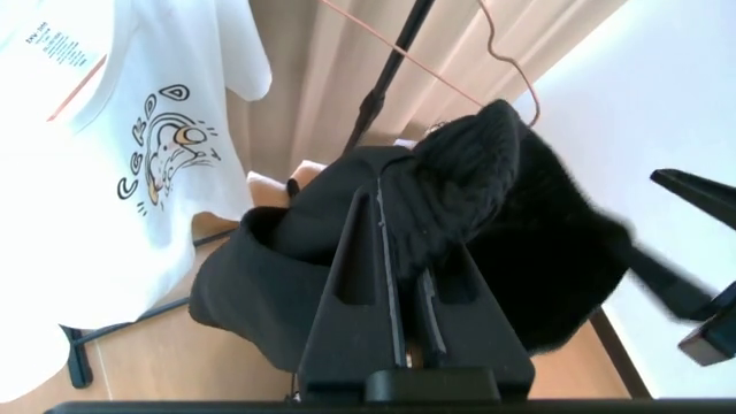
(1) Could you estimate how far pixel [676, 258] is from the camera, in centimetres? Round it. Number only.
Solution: 115
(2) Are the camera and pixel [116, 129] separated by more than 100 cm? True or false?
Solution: False
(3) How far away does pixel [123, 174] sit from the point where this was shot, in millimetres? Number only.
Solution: 428
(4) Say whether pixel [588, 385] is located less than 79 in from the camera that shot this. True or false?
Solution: True
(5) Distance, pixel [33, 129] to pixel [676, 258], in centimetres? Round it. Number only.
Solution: 150
